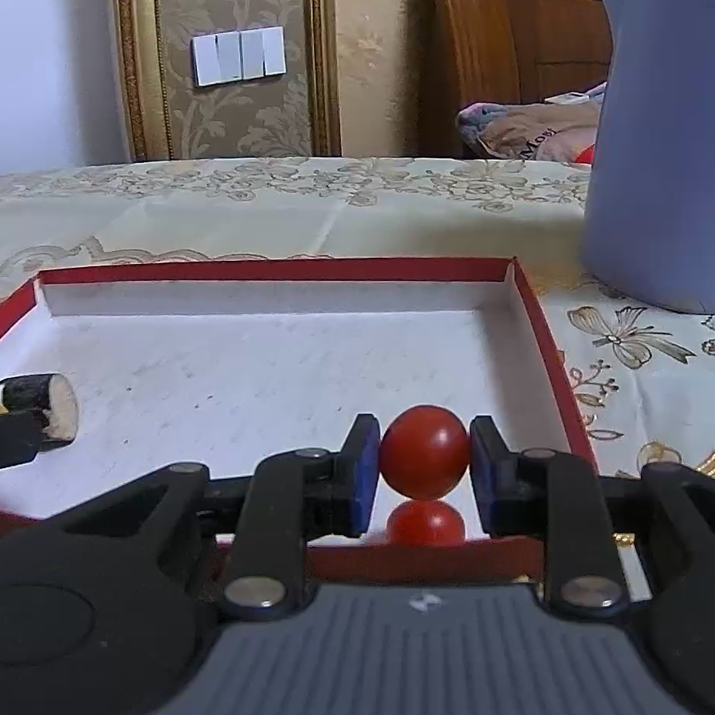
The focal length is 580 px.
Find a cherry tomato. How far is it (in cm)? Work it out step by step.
Location: (424, 447)
Edges: (424, 405), (424, 499)
Apparent size = 499 - 405 = 94 px
True size ≈ 2.3 cm
Distance from the camera = focal length · true size / apparent size = 580 · 2.3 / 94 = 14.2 cm
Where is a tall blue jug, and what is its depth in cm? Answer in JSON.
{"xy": [693, 187], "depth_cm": 32.3}
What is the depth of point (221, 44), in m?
0.903
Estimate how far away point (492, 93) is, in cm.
120.2
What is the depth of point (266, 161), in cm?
62.5
